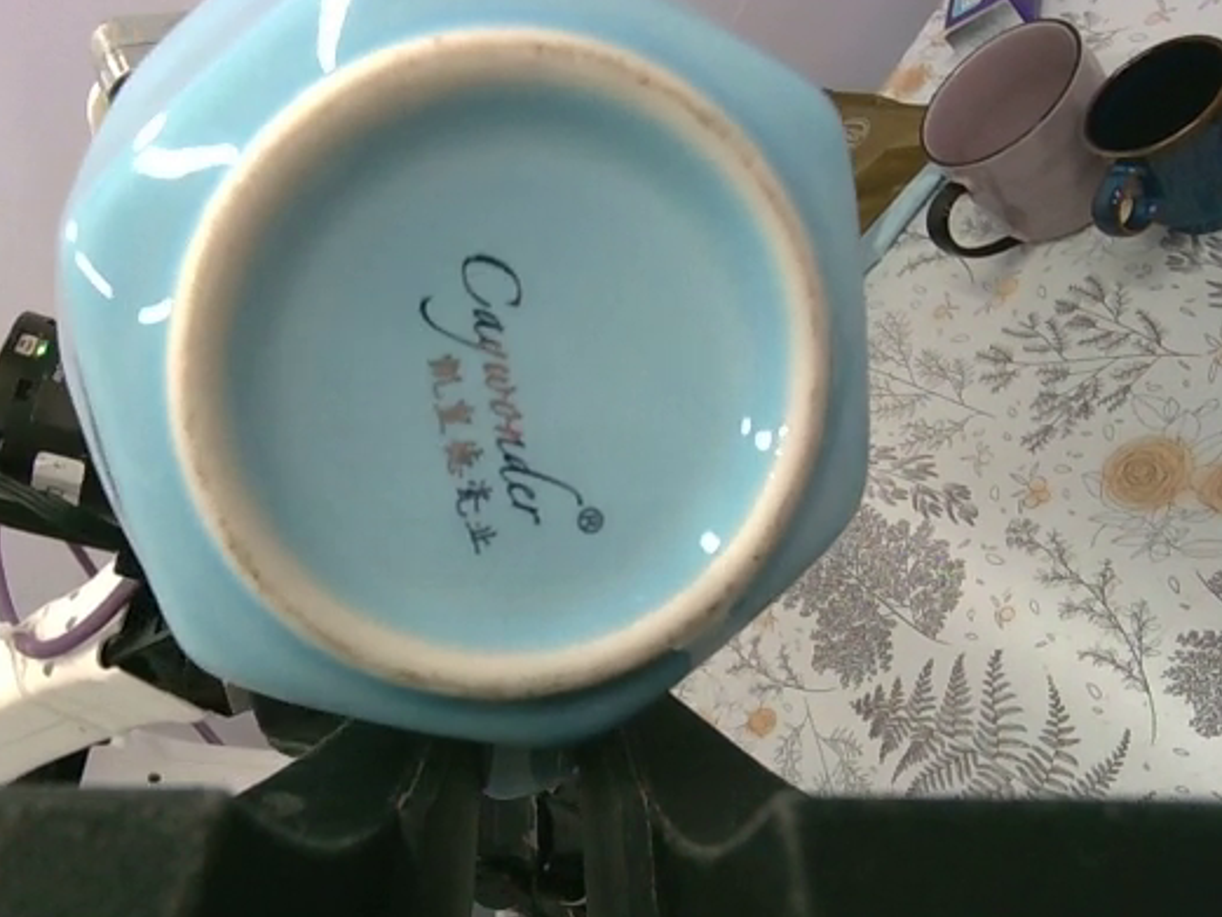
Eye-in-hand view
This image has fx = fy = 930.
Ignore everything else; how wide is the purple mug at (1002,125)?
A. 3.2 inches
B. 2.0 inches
A. 3.2 inches
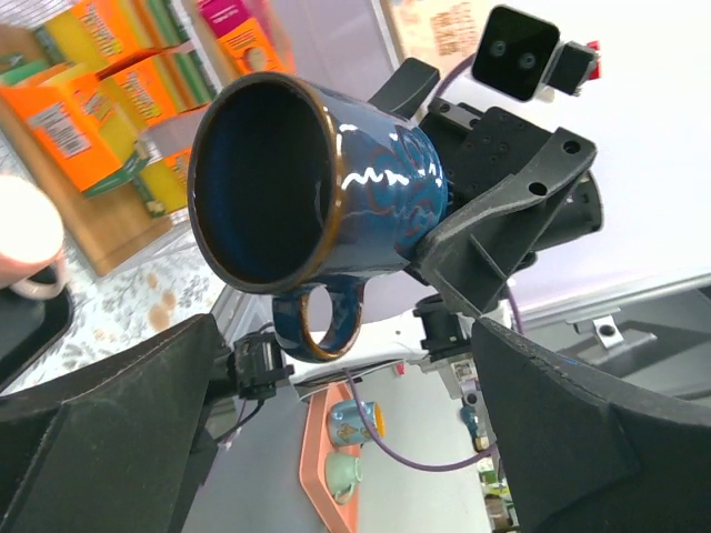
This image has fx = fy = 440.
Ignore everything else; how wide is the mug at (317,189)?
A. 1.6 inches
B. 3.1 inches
B. 3.1 inches
